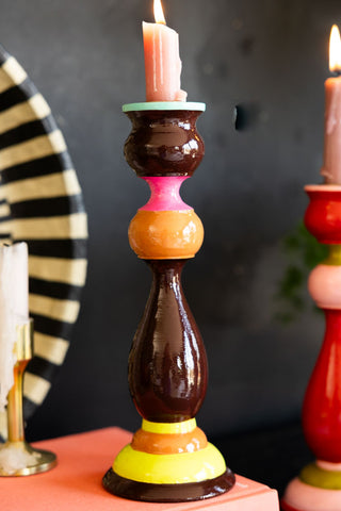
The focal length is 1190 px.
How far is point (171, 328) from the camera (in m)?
0.866
